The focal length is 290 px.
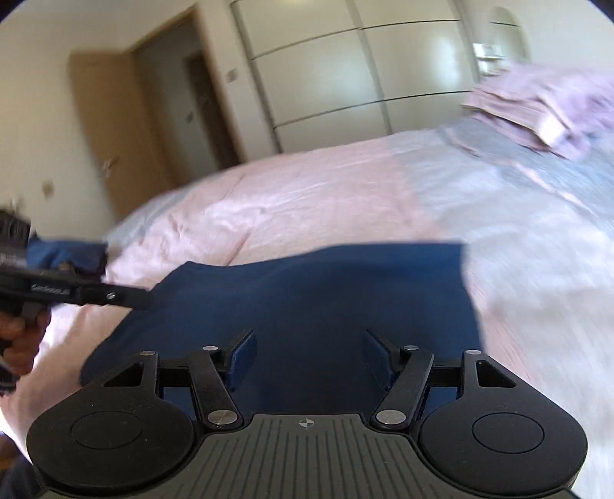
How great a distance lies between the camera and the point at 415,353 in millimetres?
87

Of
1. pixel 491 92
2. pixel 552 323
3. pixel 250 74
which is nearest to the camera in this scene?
pixel 552 323

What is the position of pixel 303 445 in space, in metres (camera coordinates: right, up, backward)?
(-0.002, -0.036, -0.049)

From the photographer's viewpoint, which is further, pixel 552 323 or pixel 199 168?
pixel 199 168

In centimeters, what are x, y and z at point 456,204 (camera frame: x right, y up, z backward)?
(23.3, 9.7, -41.4)

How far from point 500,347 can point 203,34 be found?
2.672m

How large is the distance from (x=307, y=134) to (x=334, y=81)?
469mm

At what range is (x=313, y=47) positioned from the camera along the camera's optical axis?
1665 mm

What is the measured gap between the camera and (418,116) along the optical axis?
178.9cm

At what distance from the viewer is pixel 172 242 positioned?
65.3 centimetres

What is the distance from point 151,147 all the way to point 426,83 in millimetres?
2374

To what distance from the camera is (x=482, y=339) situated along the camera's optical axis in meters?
0.168

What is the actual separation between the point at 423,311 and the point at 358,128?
2.063 meters

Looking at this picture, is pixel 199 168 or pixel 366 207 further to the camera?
pixel 199 168

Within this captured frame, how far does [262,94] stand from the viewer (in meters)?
1.929

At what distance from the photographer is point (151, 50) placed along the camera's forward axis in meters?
2.036

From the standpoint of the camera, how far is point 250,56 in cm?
177.1
